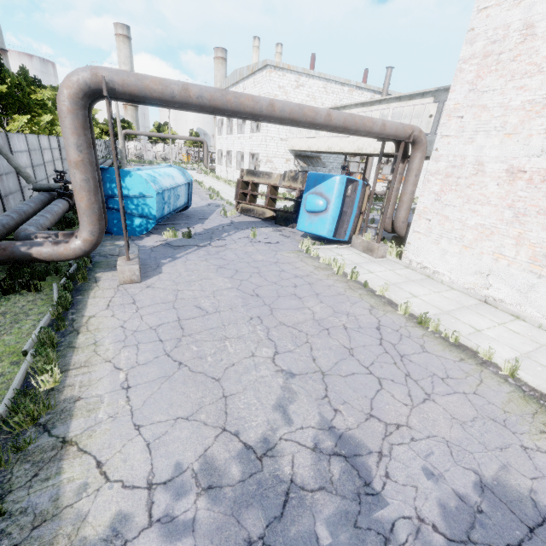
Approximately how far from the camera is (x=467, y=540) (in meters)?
3.13

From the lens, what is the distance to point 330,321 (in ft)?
23.4

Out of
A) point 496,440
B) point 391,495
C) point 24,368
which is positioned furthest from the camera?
point 24,368

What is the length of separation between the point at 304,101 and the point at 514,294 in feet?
83.3

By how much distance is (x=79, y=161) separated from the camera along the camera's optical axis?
6578 mm

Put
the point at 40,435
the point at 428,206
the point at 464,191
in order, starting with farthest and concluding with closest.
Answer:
the point at 428,206, the point at 464,191, the point at 40,435

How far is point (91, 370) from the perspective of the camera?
494 cm

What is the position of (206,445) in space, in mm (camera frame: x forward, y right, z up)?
(3871, -950, -2450)

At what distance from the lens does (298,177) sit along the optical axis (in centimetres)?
1545

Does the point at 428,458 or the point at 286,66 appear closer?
the point at 428,458

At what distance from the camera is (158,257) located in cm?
1018

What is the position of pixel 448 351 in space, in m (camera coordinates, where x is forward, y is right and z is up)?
(6.39, 4.10, -1.83)

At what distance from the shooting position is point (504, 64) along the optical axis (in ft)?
26.4

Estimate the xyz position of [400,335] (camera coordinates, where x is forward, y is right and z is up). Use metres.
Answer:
(6.80, 3.18, -1.56)

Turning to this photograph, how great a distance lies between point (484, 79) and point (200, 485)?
12.6 m

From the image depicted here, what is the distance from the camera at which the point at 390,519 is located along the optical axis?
3.25 m

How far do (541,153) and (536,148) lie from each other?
0.19 m

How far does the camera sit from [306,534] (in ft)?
10.0

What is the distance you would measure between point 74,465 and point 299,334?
4.47 m

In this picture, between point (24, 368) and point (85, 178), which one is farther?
point (85, 178)

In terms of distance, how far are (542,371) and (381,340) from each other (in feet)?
11.1

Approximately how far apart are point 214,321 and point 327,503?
169 inches

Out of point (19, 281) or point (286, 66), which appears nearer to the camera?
point (19, 281)
